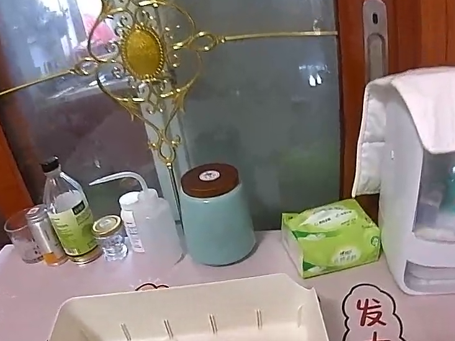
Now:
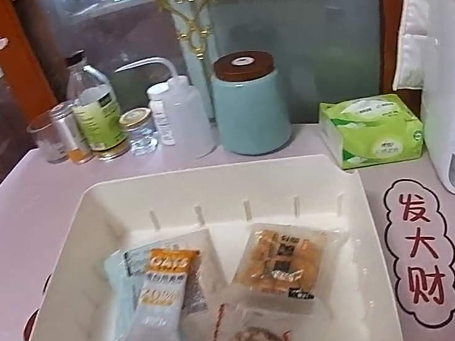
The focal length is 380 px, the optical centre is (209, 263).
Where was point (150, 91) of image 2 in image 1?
[121, 200]
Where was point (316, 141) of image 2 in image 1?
[278, 248]
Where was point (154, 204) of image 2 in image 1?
[126, 318]
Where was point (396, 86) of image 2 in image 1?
[355, 192]
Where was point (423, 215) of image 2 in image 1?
[380, 319]
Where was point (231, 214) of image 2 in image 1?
[198, 327]
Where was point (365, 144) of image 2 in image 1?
[325, 254]
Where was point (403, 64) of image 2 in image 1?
[361, 172]
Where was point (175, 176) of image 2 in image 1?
[146, 294]
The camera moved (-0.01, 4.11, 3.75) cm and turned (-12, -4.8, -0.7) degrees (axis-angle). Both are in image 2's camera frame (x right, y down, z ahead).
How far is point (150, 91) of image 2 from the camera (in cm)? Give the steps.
In image 1: (121, 200)
Lens distortion: too large to triangulate
Estimated depth ~ 56.3 cm
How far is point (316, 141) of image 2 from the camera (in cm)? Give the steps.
In image 1: (278, 248)
Lens distortion: too large to triangulate
Estimated depth ~ 55.1 cm
